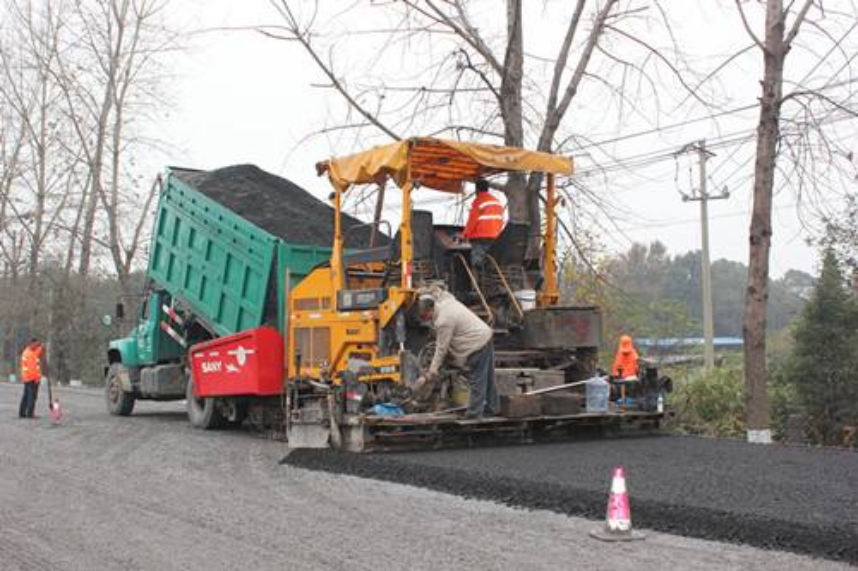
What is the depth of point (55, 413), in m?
13.691
